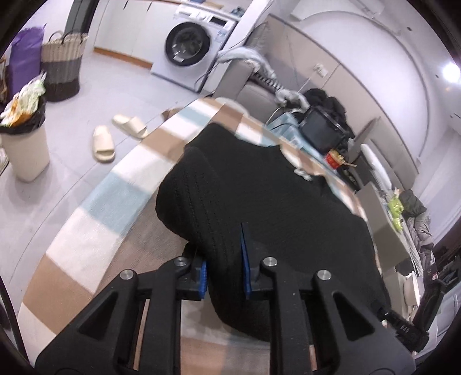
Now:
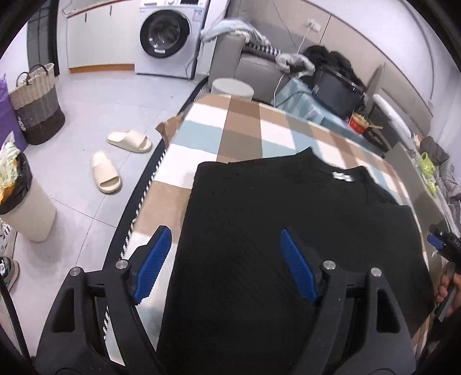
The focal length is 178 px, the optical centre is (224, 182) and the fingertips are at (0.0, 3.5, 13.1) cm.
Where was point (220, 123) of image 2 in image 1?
[210, 115]
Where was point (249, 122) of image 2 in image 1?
[231, 121]
